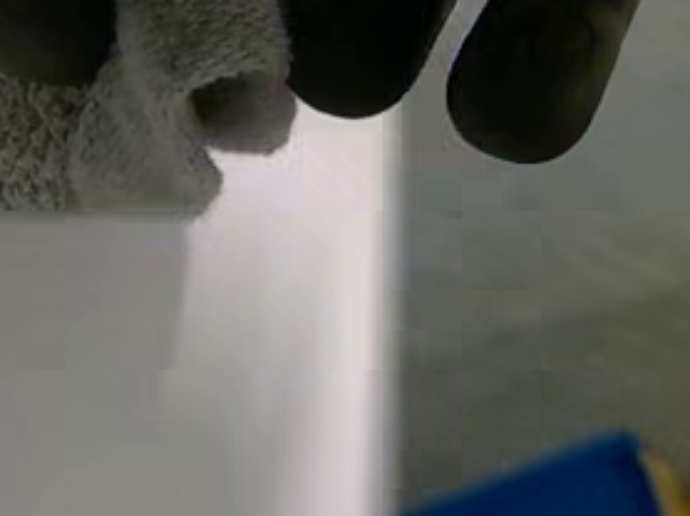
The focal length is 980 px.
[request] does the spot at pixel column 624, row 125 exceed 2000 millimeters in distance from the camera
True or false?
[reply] false
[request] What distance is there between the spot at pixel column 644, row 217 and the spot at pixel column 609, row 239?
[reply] Around 36 millimeters, point to point.
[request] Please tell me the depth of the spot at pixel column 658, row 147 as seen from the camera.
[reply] Around 772 millimeters.
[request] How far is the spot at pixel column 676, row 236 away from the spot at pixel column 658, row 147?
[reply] Close to 97 millimeters.
